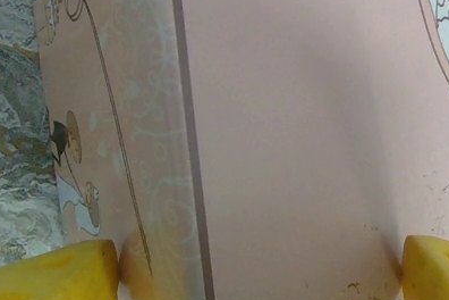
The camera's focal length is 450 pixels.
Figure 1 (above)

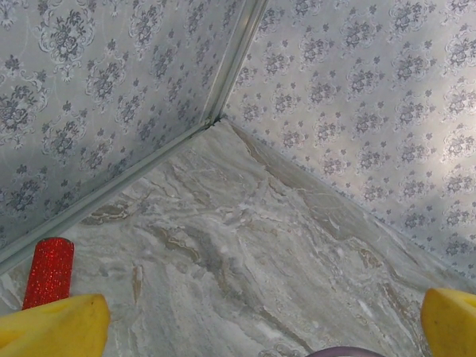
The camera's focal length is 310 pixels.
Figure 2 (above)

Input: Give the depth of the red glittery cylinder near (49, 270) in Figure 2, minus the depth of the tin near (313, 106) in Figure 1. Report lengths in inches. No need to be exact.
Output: 10 in
